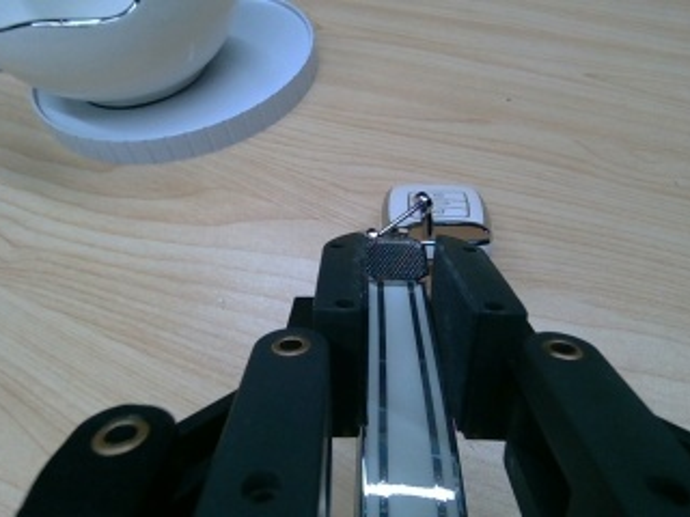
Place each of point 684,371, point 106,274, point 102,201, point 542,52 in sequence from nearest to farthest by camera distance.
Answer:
1. point 684,371
2. point 106,274
3. point 102,201
4. point 542,52

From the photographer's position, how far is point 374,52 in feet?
0.965

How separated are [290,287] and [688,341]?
0.489ft

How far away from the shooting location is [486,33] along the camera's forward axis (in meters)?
0.298

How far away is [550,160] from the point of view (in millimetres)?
223

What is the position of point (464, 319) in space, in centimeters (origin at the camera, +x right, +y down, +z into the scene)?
(2.0, 1.0, 7.9)

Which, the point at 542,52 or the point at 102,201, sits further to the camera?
the point at 542,52

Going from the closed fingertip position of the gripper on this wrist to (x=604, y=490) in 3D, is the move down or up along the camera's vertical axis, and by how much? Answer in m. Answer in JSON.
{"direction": "down", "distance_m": 0.018}

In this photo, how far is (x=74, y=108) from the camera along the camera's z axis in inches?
10.15

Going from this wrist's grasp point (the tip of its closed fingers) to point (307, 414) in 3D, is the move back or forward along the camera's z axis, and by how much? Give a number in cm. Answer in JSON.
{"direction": "back", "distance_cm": 5.4}

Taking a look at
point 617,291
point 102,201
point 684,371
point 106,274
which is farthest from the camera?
point 102,201

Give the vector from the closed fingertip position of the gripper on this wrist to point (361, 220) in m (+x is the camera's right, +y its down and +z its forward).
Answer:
(-0.005, -0.023, 0.097)

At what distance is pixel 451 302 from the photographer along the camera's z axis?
8.7 cm

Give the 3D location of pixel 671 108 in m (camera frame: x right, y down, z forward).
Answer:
(0.172, -0.079, 0.239)

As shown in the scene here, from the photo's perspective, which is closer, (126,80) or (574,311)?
(574,311)

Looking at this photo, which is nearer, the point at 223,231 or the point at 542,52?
the point at 223,231

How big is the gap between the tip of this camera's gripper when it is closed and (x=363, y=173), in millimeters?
125

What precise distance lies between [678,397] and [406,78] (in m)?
0.209

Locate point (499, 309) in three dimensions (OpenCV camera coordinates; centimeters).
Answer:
(2.5, 0.8, 7.6)

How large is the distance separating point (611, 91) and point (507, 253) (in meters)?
0.134

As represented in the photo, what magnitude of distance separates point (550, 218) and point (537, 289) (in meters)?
0.039

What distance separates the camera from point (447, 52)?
11.32 inches

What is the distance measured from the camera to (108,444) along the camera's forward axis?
0.058 m

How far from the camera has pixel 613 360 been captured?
0.161 m

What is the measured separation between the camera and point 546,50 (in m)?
0.281

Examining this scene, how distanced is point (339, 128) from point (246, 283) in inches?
4.12

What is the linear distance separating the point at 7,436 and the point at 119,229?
93mm
